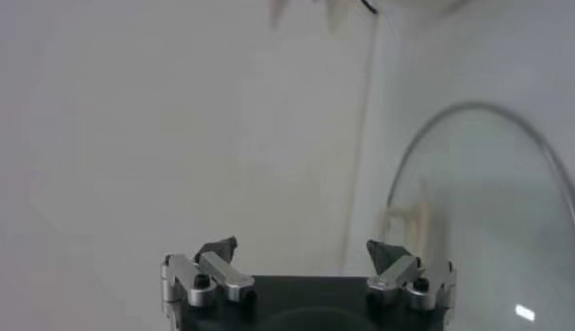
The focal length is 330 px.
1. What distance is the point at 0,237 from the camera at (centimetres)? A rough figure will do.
It's roughly 60 centimetres from the lens.
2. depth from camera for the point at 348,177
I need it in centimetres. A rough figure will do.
Approximately 63 centimetres.
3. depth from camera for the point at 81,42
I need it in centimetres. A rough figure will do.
It's roughly 60 centimetres from the lens.
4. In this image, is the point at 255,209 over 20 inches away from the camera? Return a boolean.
true
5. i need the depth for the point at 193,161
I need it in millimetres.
617 millimetres.
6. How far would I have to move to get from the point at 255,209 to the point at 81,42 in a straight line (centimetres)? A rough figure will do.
Straight line: 44 centimetres.
